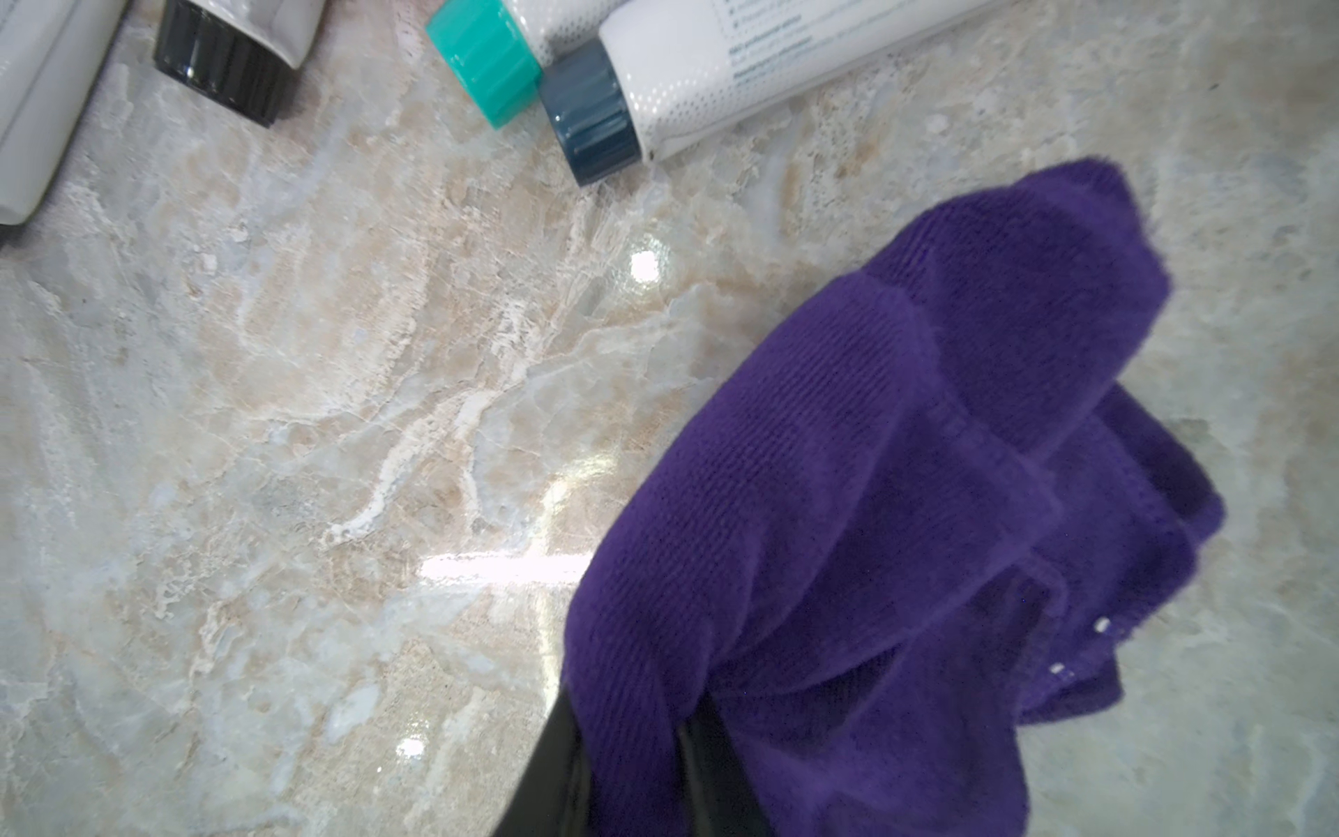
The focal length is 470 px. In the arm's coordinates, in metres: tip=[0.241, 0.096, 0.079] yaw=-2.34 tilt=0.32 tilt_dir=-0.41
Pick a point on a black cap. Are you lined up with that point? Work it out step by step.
Black cap: pixel (583, 100)
Where the gripper would land: (650, 687)
Offset right in the image ~ -0.022 m
Offset up in the image ~ 0.119 m
Image right, in the arm's axes = (cos(yaw), sin(yaw)) = (cos(-2.34), sin(-2.34)) = (-0.696, -0.718)
Image up, in the arm's axes = (-sin(yaw), cos(yaw)) = (0.718, -0.696)
Move = offset right * image right + offset up * image up = -0.022 * (-0.696, -0.718) + 0.119 * (0.718, -0.696) = (0.101, -0.067) m
Target = tip + move = (0.241, 0.096) + (0.101, -0.067) = (0.342, 0.029) m
Distance to move = sqrt(0.101**2 + (-0.067)**2) = 0.121 m
Lined up (within 0.02 m)? 0.121 >= 0.02, so no
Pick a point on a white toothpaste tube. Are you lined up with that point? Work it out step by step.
White toothpaste tube: pixel (685, 65)
Where the gripper would land: (650, 687)
Offset right in the image ~ 0.003 m
Offset up in the image ~ 0.127 m
Image right, in the arm's axes = (cos(yaw), sin(yaw)) = (cos(-2.34), sin(-2.34)) = (-0.696, -0.718)
Image up, in the arm's axes = (-sin(yaw), cos(yaw)) = (0.718, -0.696)
Move = offset right * image right + offset up * image up = 0.003 * (-0.696, -0.718) + 0.127 * (0.718, -0.696) = (0.089, -0.091) m
Target = tip + move = (0.241, 0.096) + (0.089, -0.091) = (0.330, 0.005) m
Distance to move = sqrt(0.089**2 + (-0.091)**2) = 0.127 m
Lined up (within 0.02 m)? 0.127 >= 0.02, so no
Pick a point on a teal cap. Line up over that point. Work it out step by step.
Teal cap: pixel (476, 36)
Where the gripper would land: (650, 687)
Offset right in the image ~ -0.049 m
Offset up in the image ~ 0.134 m
Image right, in the arm's axes = (cos(yaw), sin(yaw)) = (cos(-2.34), sin(-2.34)) = (-0.696, -0.718)
Image up, in the arm's axes = (-sin(yaw), cos(yaw)) = (0.718, -0.696)
Move = offset right * image right + offset up * image up = -0.049 * (-0.696, -0.718) + 0.134 * (0.718, -0.696) = (0.130, -0.058) m
Target = tip + move = (0.241, 0.096) + (0.130, -0.058) = (0.371, 0.038) m
Distance to move = sqrt(0.130**2 + (-0.058)**2) = 0.142 m
Lined up to begin with (within 0.02 m)? 0.142 >= 0.02, so no
